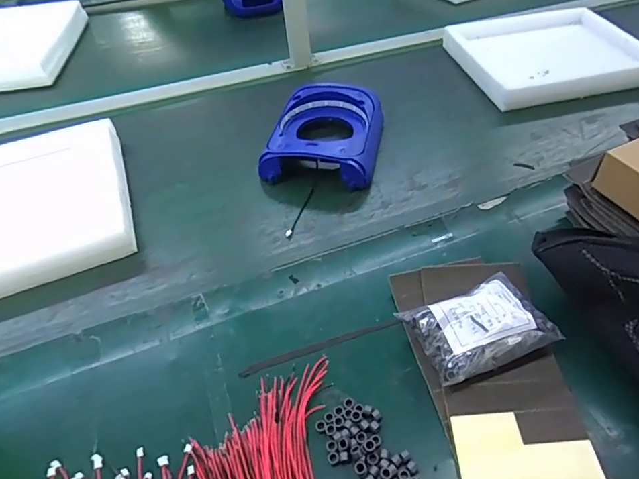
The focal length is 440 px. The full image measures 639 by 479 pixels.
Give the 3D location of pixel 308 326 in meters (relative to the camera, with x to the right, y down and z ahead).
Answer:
(-0.011, 0.098, 0.502)

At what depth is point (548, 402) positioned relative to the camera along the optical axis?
1.326ft

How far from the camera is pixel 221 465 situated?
1.341 feet

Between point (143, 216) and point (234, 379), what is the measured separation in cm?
32.6

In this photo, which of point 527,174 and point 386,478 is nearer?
point 386,478

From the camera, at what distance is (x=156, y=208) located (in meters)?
0.688

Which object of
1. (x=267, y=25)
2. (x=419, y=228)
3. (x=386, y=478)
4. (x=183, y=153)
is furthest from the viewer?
(x=267, y=25)

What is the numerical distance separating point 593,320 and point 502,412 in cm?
13.9

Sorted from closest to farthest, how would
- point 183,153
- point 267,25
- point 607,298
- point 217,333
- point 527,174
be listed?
point 607,298 < point 217,333 < point 527,174 < point 183,153 < point 267,25

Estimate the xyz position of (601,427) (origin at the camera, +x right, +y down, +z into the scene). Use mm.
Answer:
(262, 175, 390)

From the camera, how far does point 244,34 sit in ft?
3.859

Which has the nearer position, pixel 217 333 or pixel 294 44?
pixel 217 333

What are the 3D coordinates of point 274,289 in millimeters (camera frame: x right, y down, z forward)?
(-53, 61, 546)

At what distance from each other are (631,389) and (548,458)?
0.110 metres

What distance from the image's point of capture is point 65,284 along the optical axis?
0.625m

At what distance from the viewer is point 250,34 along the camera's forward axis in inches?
46.12

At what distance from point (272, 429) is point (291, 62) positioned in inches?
28.40

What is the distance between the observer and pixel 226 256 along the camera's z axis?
0.601 meters

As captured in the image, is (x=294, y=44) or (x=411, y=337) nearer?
(x=411, y=337)

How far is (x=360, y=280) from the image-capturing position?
0.539 m

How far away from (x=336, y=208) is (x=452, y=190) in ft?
0.567

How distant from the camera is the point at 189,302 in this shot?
0.543m

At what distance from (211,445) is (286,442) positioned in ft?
0.235
